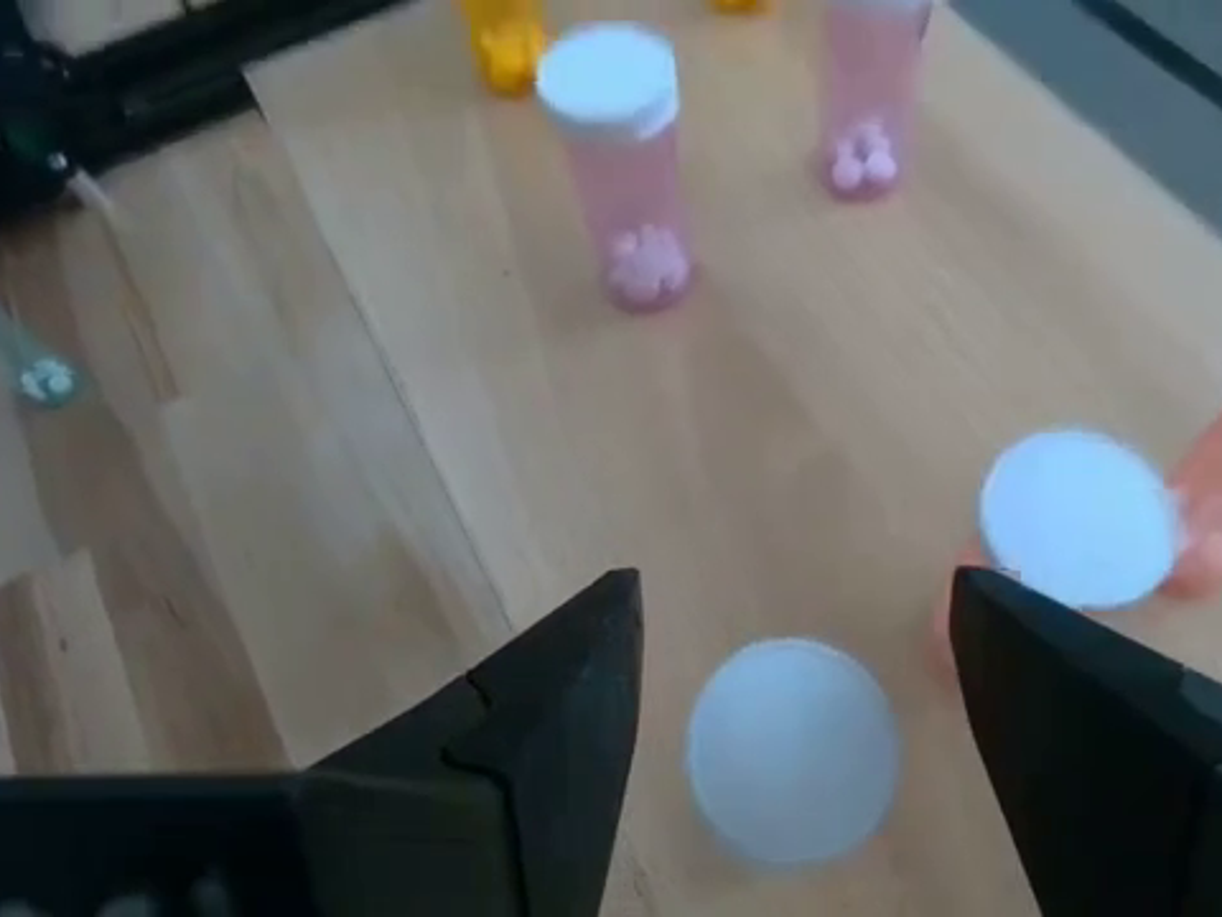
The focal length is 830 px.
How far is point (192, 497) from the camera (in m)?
0.353
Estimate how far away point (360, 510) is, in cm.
34.7
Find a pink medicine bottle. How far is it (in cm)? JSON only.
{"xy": [604, 80], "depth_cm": 15.4}
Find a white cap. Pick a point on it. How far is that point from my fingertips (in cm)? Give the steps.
Where the fingertips would meet: at (810, 597), depth ≈ 10.9 cm
White cap: at (793, 729), depth ≈ 9.8 cm
Forward = object depth - fingertip depth = 9.8 - 10.9 = -1.1 cm
Right of the fingertips ≈ -0.3 cm
Down from the fingertips ≈ 1.4 cm
Total distance = sqrt(forward^2 + right^2 + down^2) = sqrt((-1.1)^2 + (-0.3)^2 + 1.4^2) = 1.8 cm
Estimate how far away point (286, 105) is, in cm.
24.5
